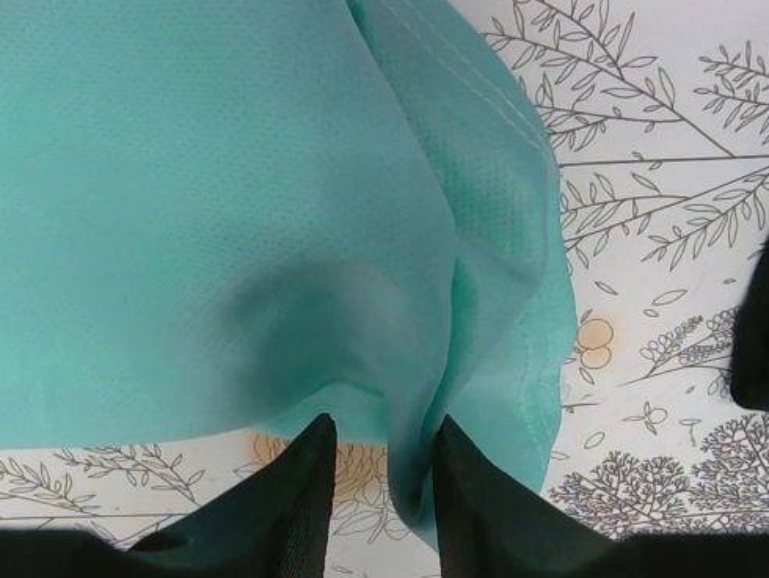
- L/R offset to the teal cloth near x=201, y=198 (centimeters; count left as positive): +4.1
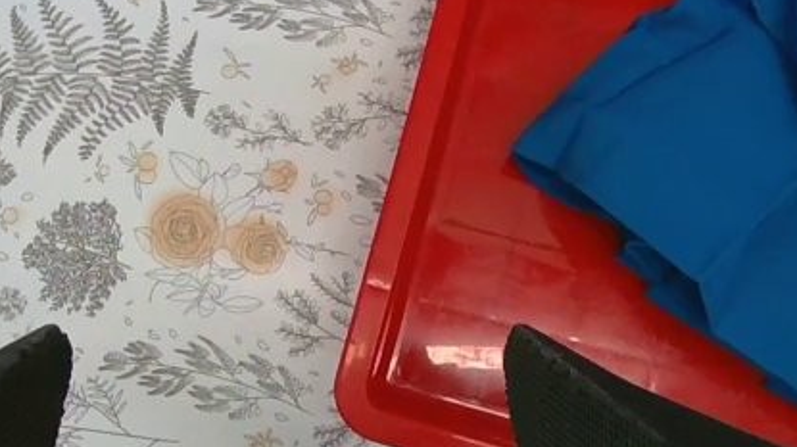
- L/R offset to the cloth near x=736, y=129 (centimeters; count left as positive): -20.1
